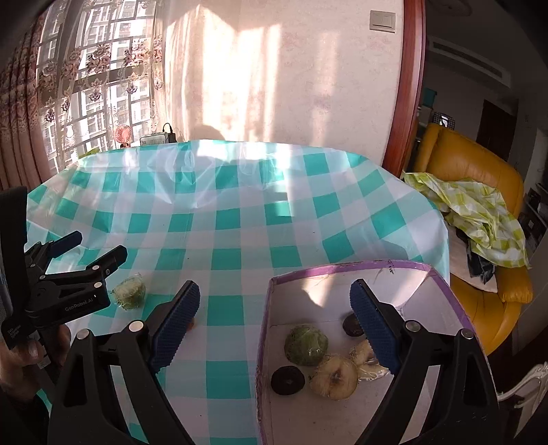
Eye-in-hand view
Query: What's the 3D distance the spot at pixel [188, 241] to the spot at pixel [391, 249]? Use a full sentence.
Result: In the real scene, the spot at pixel [188, 241] and the spot at pixel [391, 249] are separated by 392 millimeters, point to point.
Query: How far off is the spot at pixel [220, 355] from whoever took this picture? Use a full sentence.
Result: The distance from the camera to the spot at pixel [220, 355] is 240 millimeters.
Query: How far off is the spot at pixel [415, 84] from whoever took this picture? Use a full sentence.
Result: The spot at pixel [415, 84] has a depth from the camera of 409 millimeters.
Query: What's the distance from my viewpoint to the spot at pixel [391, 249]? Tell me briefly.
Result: The depth of the spot at pixel [391, 249] is 320 millimeters.
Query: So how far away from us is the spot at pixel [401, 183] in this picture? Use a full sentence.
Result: The range from the camera to the spot at pixel [401, 183] is 343 millimeters.
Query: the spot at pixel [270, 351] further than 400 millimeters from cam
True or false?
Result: False
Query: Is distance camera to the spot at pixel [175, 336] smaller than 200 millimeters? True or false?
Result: True
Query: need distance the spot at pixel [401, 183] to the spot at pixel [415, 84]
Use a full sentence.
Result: The real-world distance between the spot at pixel [401, 183] and the spot at pixel [415, 84] is approximately 385 millimeters.
